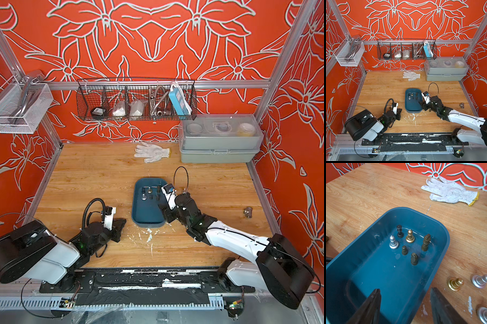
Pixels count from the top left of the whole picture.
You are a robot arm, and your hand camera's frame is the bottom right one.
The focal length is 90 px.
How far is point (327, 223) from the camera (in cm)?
32.1
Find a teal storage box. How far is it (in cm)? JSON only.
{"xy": [376, 273], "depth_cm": 21.6}
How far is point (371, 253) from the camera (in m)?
0.238
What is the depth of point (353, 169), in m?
0.606
